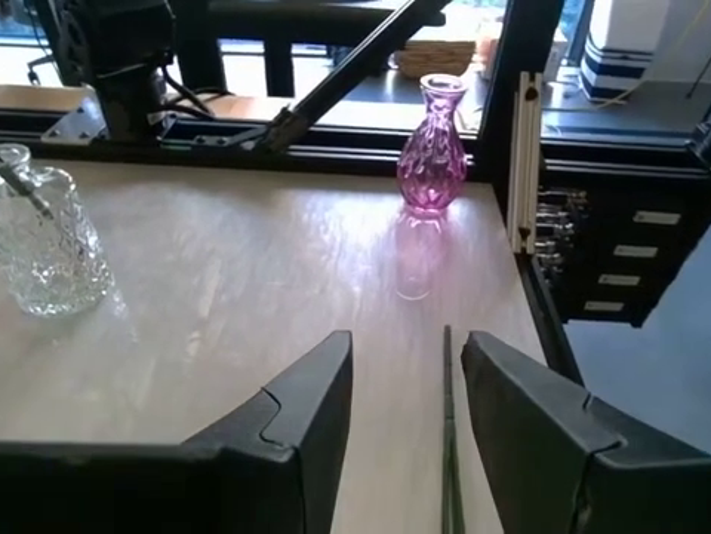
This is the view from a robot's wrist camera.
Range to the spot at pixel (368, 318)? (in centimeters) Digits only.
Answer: 34.4
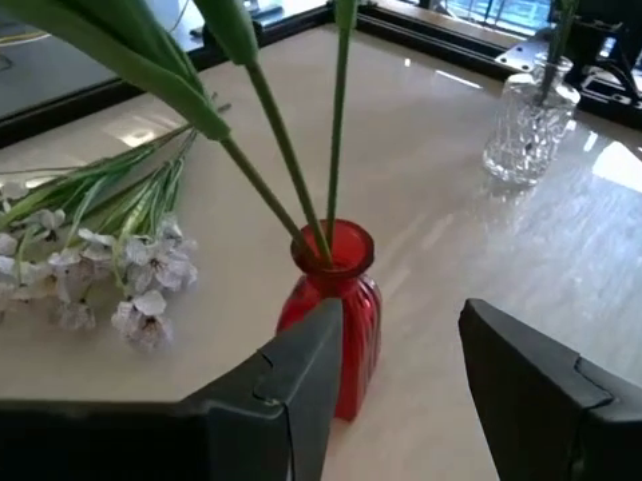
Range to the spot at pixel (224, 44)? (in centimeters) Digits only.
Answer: 12.6
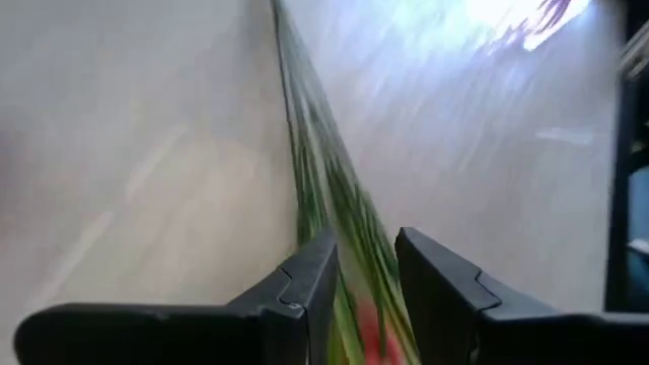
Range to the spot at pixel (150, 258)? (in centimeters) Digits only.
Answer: 13.3
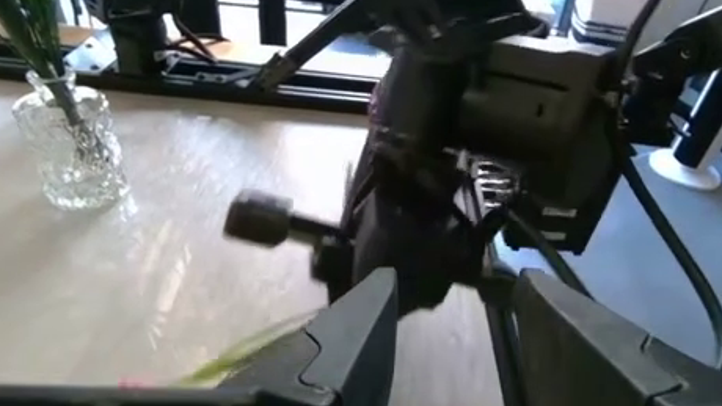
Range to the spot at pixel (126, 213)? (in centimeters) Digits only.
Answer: 44.3
